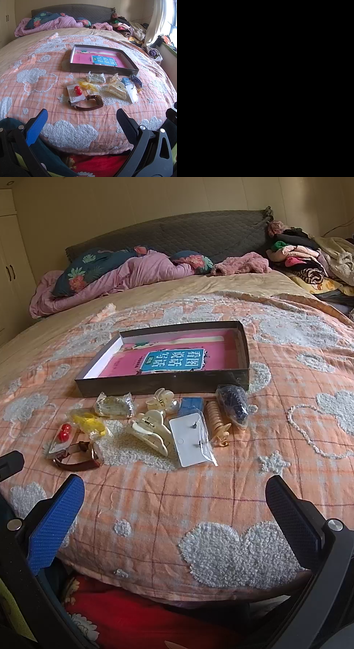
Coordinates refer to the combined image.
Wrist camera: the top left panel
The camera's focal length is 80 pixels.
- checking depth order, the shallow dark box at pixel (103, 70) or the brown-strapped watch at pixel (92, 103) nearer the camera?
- the brown-strapped watch
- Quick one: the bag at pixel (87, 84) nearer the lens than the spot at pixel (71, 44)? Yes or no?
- yes
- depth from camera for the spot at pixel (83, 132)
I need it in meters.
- 0.195m
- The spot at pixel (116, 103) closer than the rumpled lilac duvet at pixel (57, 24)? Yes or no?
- yes
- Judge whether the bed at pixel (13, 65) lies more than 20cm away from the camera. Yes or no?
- yes
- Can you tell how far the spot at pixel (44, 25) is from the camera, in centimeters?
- 99.5cm
